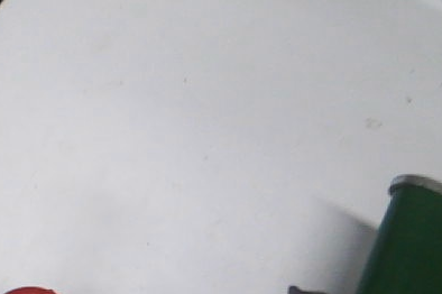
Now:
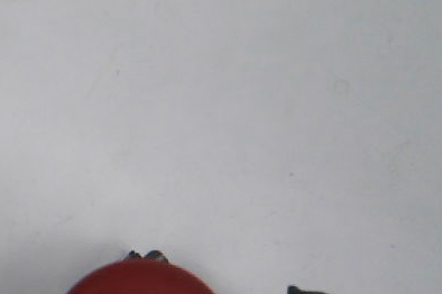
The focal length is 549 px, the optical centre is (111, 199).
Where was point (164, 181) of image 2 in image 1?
[66, 252]
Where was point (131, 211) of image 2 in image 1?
[46, 272]
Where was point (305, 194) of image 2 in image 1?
[156, 255]
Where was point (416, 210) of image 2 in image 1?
[226, 262]
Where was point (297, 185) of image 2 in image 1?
[151, 250]
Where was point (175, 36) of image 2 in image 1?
[71, 162]
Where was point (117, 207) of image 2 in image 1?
[36, 270]
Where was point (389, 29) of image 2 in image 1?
[204, 151]
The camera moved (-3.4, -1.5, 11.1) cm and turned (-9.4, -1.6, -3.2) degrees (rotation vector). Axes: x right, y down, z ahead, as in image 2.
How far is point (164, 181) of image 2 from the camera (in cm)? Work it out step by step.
In image 1: (66, 252)
Lens distortion: small
With the camera's turn undone = (66, 252) rotated by (9.4, 1.6, 3.2) degrees = (81, 160)
Shift in x = 81 - 164 = -83 px
Pixels from centre = 81 - 111 = -30 px
Depth = (focal length * move right - pixels from centre * move ahead) / shift = (549 * (-3.4) - (-30) * 11.1) / (-83) = (-1866.6 - (-333)) / (-83) = -1533.6 / (-83) = 18.5 cm
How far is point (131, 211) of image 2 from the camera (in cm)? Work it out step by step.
In image 1: (46, 272)
Lens distortion: small
With the camera's turn undone = (46, 272) rotated by (9.4, 1.6, 3.2) degrees = (61, 178)
Shift in x = 61 - 131 = -70 px
Pixels from centre = 61 - 111 = -50 px
Depth = (focal length * move right - pixels from centre * move ahead) / shift = (549 * (-3.4) - (-50) * 11.1) / (-70) = (-1866.6 - (-555)) / (-70) = -1311.6 / (-70) = 18.7 cm
